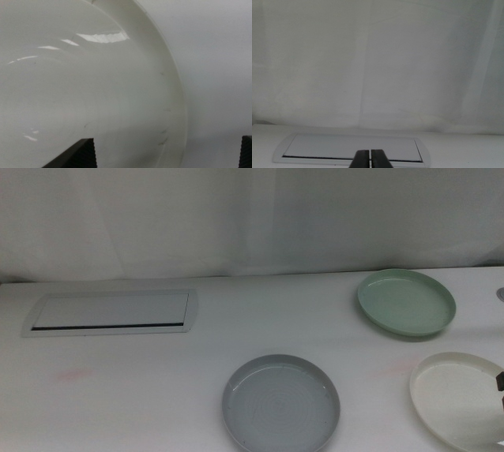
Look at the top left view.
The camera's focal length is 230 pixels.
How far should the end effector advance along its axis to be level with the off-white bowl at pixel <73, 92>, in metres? 0.034 metres from the fingertips.
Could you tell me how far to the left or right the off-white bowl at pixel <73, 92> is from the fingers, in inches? From here, 2.4 inches left.
